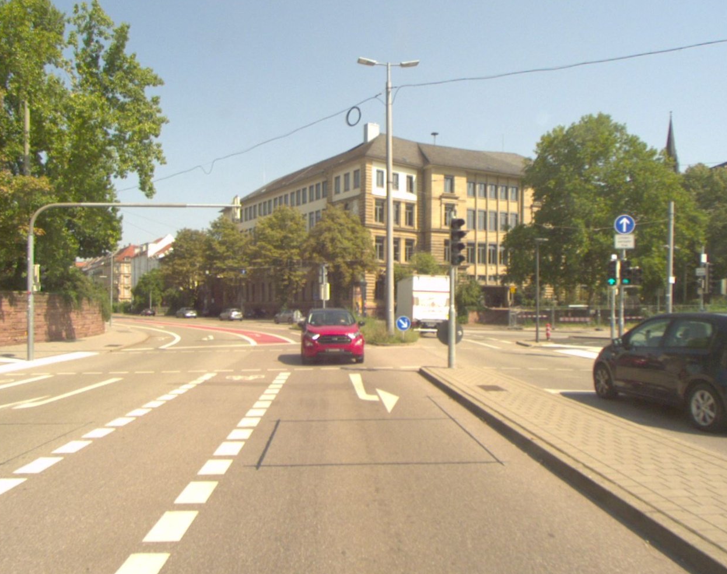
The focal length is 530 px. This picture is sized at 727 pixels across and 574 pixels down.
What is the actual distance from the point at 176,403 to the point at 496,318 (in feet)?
168

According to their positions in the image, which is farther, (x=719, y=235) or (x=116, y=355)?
(x=719, y=235)

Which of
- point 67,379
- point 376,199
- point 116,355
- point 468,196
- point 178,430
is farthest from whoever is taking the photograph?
point 468,196

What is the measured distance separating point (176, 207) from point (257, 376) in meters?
8.60

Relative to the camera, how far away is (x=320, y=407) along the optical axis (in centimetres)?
892

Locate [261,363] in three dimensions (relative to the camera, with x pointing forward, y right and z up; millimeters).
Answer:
(16206, -3249, -2390)

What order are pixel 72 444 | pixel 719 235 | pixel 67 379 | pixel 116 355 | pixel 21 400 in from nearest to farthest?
pixel 72 444 → pixel 21 400 → pixel 67 379 → pixel 116 355 → pixel 719 235

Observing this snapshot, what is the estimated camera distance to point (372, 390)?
11.1 meters

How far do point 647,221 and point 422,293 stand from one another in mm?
36684

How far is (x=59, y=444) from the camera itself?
646cm

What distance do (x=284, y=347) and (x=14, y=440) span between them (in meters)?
16.1

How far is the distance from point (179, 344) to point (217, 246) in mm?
54864

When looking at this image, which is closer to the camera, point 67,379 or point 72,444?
point 72,444

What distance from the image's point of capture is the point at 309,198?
2913 inches

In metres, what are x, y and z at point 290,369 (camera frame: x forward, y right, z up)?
(14.45, -2.08, -2.29)

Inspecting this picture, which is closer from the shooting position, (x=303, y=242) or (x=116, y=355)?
(x=116, y=355)

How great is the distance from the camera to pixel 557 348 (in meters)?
23.5

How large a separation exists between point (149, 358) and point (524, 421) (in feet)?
50.3

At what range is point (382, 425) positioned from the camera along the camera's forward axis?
7.75 metres

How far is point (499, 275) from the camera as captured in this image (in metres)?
60.6

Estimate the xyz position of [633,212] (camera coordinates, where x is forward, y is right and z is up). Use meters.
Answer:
(54.70, 25.95, 7.03)

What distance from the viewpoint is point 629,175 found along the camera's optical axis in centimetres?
5151

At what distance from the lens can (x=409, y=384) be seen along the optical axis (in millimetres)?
11872
